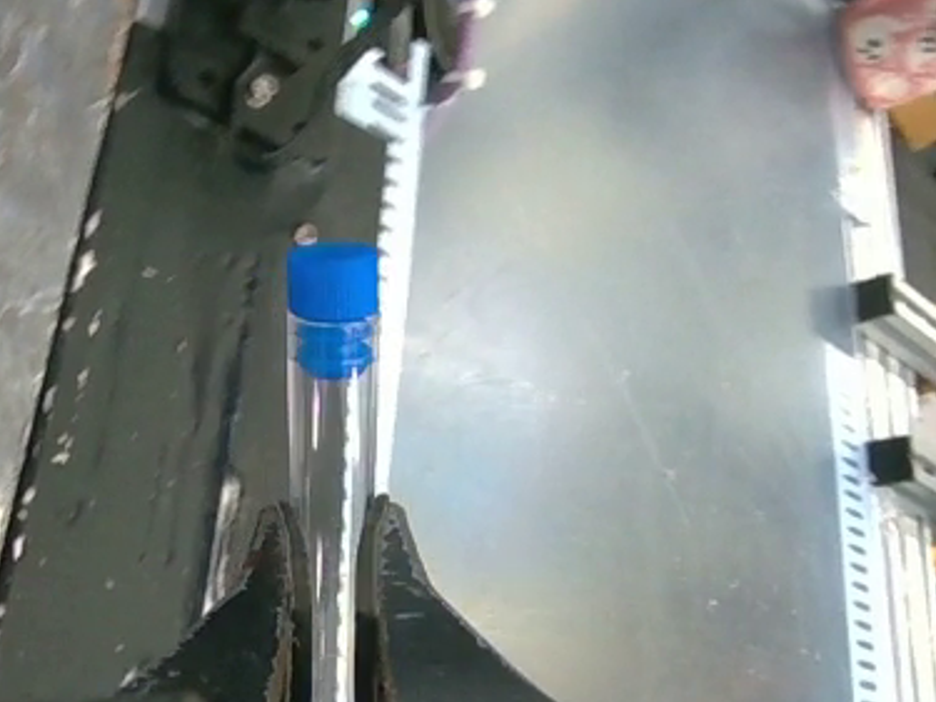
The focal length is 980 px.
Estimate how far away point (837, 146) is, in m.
0.693
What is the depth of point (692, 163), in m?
0.553
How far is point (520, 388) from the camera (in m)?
0.413
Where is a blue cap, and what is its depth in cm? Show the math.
Location: (333, 278)
Opposite edges: (288, 282), (378, 282)
Apparent size = 378 − 288 = 90 px
True size ≈ 1.2 cm
Depth = focal length × true size ÷ apparent size = 980 × 1.2 ÷ 90 = 13.1 cm
